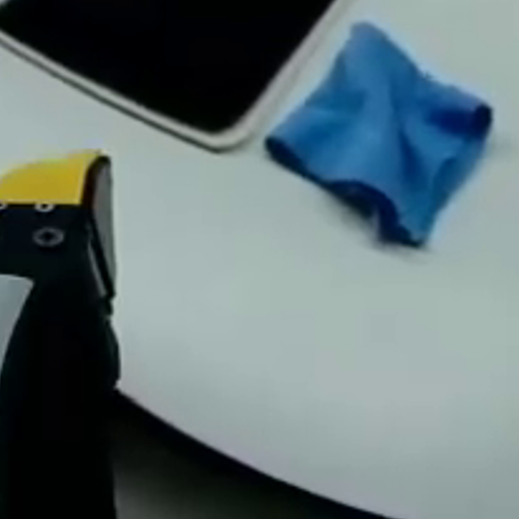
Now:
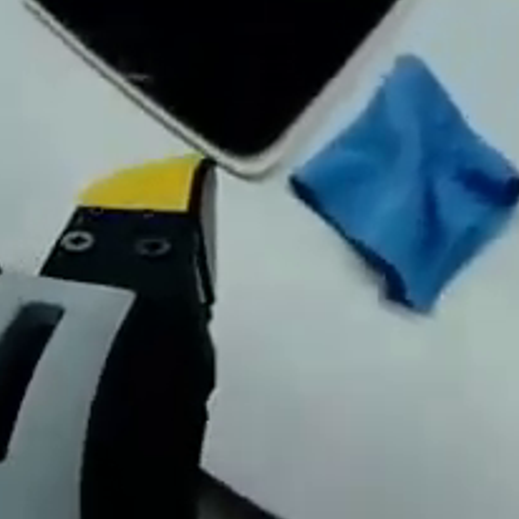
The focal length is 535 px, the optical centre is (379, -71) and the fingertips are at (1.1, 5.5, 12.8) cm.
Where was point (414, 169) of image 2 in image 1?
[385, 118]
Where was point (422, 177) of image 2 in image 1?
[393, 125]
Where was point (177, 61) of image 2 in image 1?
[138, 63]
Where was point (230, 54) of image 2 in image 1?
[190, 49]
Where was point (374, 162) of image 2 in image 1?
[344, 117]
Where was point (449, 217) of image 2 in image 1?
[426, 156]
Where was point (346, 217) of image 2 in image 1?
[325, 170]
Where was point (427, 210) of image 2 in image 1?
[403, 153]
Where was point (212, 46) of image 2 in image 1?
[172, 44]
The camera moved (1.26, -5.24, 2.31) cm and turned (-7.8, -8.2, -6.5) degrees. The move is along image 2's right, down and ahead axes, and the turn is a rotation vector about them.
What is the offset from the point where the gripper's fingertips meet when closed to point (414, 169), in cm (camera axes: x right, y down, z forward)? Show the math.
Same point in image 1: (385, 118)
Lens distortion: too large to triangulate
Depth by eye ≈ 21.3 cm
Right of the camera ≈ 1.5 cm
Down from the camera ≈ 10.3 cm
Offset = (right, down, depth) − fingertips = (1.5, 10.3, 21.3) − (1.1, 5.5, 12.8) = (0.4, 4.8, 8.5) cm
Between the fingers? no
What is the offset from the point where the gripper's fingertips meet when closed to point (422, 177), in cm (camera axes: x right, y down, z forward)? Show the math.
Same point in image 1: (393, 125)
Lens distortion: too large to triangulate
Depth by eye ≈ 21.1 cm
Right of the camera ≈ 1.8 cm
Down from the camera ≈ 10.6 cm
Offset = (right, down, depth) − fingertips = (1.8, 10.6, 21.1) − (1.1, 5.5, 12.8) = (0.7, 5.1, 8.3) cm
Between the fingers? no
